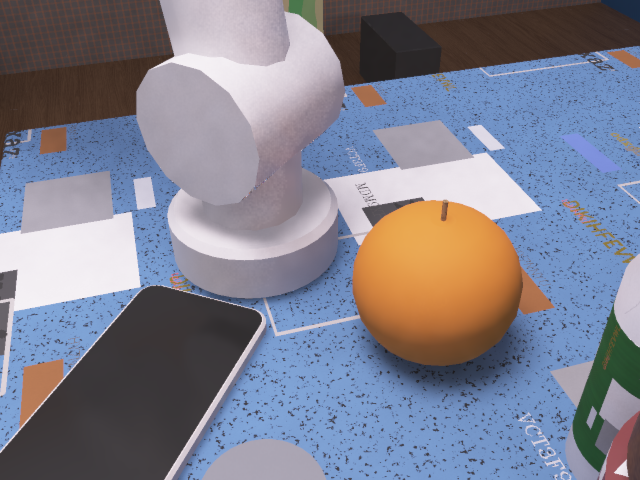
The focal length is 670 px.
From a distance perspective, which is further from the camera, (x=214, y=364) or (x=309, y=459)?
(x=214, y=364)

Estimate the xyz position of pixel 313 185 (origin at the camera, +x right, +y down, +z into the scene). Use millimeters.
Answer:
(-4, -32, 400)

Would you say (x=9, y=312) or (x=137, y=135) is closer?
(x=9, y=312)

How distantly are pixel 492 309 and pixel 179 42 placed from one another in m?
0.187

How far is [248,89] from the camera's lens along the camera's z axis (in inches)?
12.01

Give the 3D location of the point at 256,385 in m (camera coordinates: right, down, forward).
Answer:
(-0.031, 0.070, 0.325)

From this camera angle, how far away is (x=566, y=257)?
400 millimetres

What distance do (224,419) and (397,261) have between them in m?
0.108

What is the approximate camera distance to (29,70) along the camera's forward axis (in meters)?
2.825

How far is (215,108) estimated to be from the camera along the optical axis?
1.004 feet

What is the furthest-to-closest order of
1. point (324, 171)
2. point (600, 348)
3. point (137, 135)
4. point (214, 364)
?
point (137, 135) → point (324, 171) → point (214, 364) → point (600, 348)

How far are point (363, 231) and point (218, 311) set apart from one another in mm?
114

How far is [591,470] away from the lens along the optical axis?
0.272 metres

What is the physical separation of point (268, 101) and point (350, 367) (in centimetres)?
13.5

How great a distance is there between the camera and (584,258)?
39.9 centimetres

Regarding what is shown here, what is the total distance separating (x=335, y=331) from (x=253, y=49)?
14.7 centimetres

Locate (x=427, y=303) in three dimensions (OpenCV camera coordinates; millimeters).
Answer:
(46, 27, 289)

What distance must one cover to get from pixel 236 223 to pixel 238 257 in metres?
0.022

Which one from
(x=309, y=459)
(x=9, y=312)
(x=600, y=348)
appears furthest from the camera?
(x=9, y=312)

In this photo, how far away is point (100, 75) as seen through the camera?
278.7 cm

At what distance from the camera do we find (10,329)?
35.7 cm

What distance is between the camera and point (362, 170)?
47.9 cm

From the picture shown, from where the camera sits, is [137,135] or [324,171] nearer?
[324,171]
